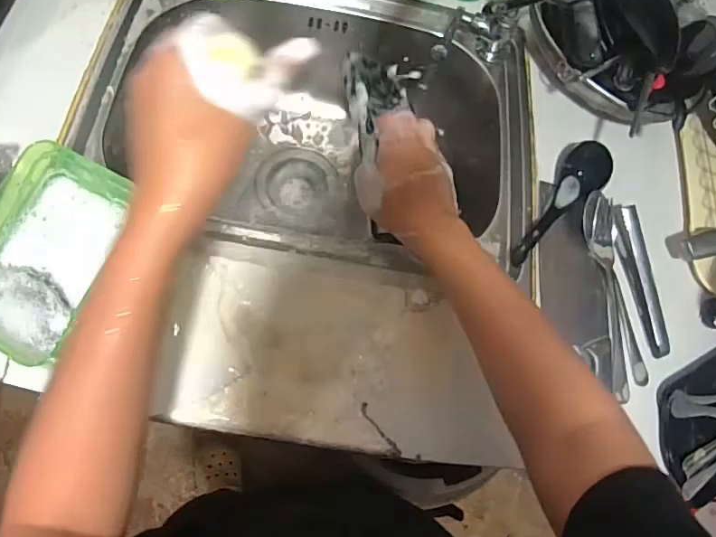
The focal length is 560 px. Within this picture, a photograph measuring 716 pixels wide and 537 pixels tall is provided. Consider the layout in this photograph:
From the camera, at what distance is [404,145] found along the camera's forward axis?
478 mm

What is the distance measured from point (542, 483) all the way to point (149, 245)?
0.931 ft

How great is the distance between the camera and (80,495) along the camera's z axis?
0.258m

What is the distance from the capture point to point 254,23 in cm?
79.6

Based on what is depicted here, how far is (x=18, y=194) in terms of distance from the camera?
1.307ft

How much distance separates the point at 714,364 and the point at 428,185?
38.7 cm

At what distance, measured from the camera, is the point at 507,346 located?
0.381m

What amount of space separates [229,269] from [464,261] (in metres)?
0.193

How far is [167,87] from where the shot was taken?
0.274 meters

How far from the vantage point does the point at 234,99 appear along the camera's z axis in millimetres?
285

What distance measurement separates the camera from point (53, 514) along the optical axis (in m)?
0.249

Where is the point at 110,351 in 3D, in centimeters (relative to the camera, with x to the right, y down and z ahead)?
(-13.1, 4.4, 27.5)

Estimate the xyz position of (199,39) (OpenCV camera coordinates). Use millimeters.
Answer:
(-83, -124, 274)

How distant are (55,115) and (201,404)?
12.40 inches

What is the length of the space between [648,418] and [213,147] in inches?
19.04

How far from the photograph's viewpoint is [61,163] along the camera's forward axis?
0.428m

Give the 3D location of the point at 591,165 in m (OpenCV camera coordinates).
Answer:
(0.239, -0.105, 0.527)

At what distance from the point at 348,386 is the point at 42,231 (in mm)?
292
